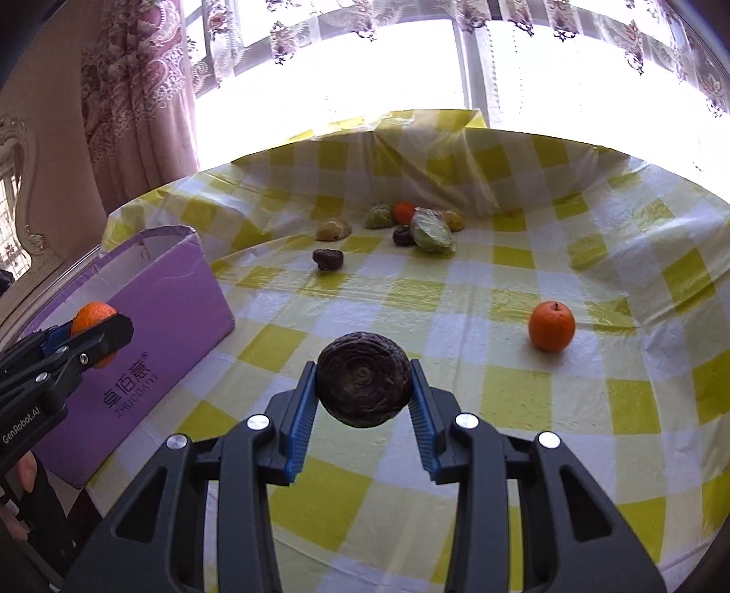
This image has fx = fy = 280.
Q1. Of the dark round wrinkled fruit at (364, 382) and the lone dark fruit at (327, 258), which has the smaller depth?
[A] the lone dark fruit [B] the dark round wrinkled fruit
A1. [B] the dark round wrinkled fruit

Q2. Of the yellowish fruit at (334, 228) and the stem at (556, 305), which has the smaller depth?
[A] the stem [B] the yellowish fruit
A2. [A] the stem

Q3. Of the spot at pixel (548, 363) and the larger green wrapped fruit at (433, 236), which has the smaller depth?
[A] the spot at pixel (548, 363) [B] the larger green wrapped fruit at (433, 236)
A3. [A] the spot at pixel (548, 363)

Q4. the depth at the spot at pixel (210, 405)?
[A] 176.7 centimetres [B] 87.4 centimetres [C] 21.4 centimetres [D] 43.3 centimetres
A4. [C] 21.4 centimetres

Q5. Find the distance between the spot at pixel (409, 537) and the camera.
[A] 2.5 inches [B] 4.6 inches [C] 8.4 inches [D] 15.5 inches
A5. [B] 4.6 inches

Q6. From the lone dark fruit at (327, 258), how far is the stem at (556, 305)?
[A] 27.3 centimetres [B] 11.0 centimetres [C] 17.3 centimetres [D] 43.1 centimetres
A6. [A] 27.3 centimetres

